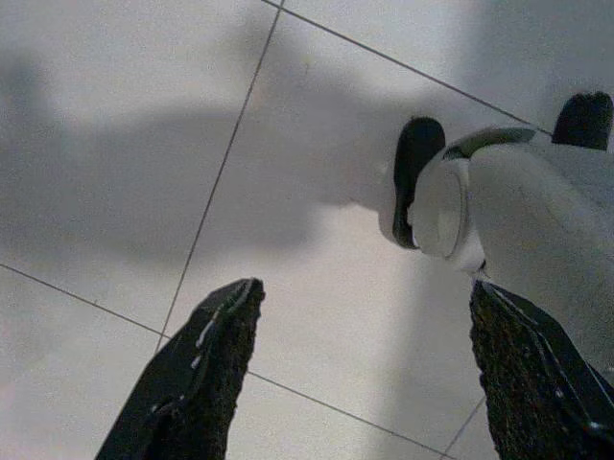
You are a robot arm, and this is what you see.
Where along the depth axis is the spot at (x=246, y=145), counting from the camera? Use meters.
0.571m
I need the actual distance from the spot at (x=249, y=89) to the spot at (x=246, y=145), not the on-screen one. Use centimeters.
7.8cm
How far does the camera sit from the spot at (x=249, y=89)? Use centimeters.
55.2cm
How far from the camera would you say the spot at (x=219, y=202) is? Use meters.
0.596m
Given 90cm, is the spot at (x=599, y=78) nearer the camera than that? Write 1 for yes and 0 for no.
1
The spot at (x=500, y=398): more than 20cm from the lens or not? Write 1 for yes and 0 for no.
0
